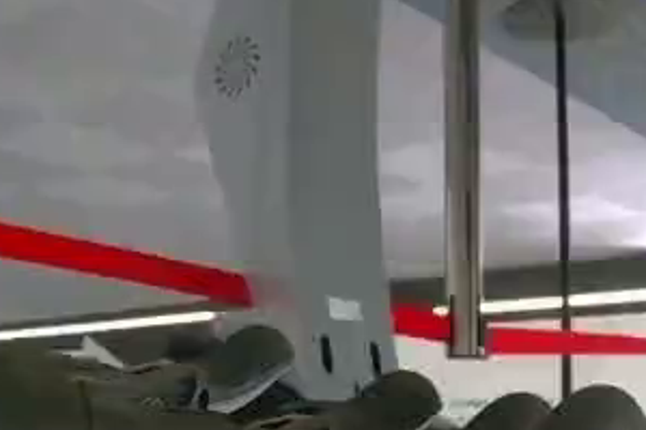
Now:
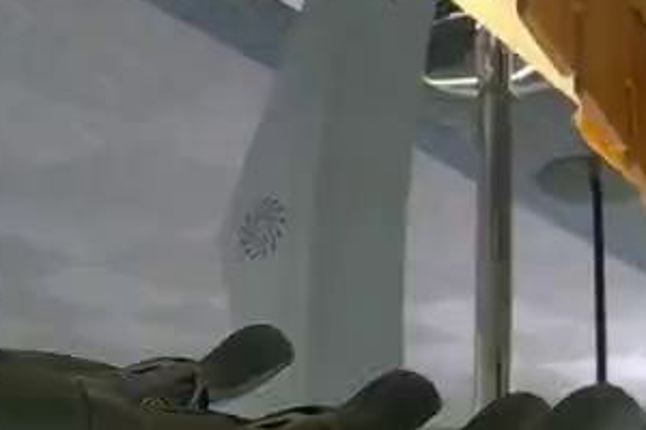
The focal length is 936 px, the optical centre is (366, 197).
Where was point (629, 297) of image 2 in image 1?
[591, 141]
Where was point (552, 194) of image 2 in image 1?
[516, 37]
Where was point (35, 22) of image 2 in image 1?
out of view
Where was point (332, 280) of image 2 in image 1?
[309, 114]
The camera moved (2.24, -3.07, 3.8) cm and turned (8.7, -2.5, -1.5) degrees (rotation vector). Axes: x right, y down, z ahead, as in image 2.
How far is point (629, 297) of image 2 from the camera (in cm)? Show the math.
Match in image 1: (591, 141)
Lens distortion: small
With the camera's turn undone = (591, 141) rotated by (-8.7, 2.5, 1.5) degrees = (635, 290)
Shift in y = 290 − 297 = -7 px, too small to triangulate
Estimated depth ≈ 305.6 cm
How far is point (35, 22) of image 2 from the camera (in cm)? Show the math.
Match in image 1: out of view, so can't triangulate
Estimated depth ≈ 174.1 cm
